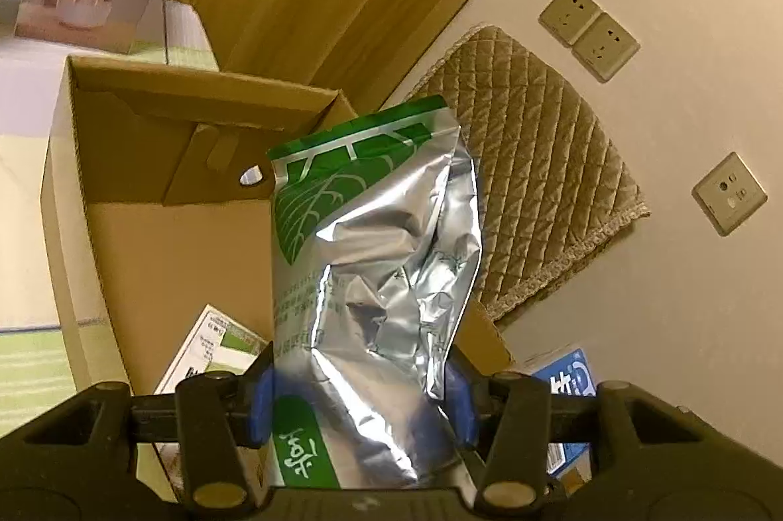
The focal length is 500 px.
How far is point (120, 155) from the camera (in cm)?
30.8
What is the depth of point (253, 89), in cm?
32.2
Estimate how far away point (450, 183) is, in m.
0.146
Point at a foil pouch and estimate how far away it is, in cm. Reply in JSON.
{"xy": [376, 253], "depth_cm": 13.3}
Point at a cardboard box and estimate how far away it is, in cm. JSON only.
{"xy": [155, 226], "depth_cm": 35.7}
